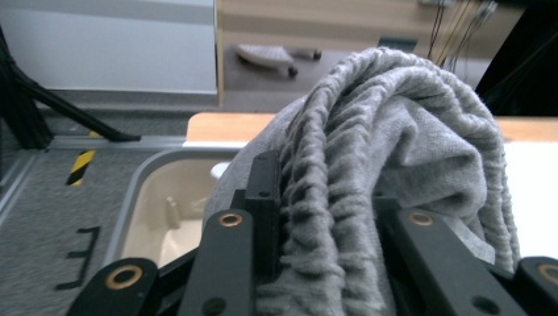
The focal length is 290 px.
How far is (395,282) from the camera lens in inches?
2.69

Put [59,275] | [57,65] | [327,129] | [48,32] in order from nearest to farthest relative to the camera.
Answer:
1. [327,129]
2. [59,275]
3. [48,32]
4. [57,65]

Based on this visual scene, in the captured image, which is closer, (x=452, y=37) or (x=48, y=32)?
(x=48, y=32)

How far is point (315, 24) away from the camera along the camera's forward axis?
133.6 cm

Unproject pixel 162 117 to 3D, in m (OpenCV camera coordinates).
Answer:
(-0.582, -0.200, 1.419)

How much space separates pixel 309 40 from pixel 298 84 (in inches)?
16.15

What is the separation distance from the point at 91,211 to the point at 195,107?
2.243ft

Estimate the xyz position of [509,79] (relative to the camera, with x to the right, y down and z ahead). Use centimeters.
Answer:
(104.4, -35.5, 128.2)

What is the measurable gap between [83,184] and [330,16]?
1.282 m

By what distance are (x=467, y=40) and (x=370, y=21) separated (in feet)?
1.833

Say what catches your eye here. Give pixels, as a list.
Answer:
- ribbed grey garment [395,152]

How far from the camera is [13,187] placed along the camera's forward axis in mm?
1073

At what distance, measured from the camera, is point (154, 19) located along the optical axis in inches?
46.28

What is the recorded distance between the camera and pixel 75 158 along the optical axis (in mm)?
1211

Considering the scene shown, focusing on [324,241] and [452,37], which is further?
[452,37]

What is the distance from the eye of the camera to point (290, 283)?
70mm

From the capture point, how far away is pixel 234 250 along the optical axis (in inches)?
2.43

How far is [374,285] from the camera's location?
65 mm
